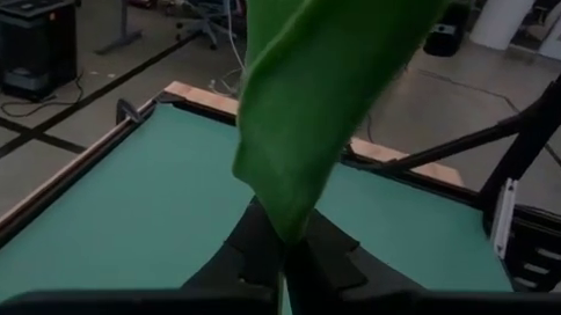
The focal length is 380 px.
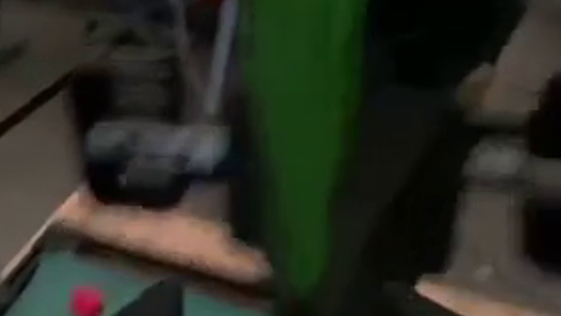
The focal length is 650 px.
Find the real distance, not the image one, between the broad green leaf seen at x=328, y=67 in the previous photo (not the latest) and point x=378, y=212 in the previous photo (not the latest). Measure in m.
0.68
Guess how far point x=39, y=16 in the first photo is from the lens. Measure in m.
2.03
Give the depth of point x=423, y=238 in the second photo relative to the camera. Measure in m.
0.19
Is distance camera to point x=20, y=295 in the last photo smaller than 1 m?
Yes
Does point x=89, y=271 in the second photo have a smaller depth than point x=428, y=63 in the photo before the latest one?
Yes
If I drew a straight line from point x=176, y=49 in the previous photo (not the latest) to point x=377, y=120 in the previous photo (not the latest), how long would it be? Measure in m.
1.97
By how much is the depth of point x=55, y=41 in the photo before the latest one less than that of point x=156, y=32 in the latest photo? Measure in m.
1.64
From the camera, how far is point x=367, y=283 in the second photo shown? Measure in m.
0.15
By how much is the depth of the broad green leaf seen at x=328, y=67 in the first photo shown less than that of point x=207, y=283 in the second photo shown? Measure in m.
0.69
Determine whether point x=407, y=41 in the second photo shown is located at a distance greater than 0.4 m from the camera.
No
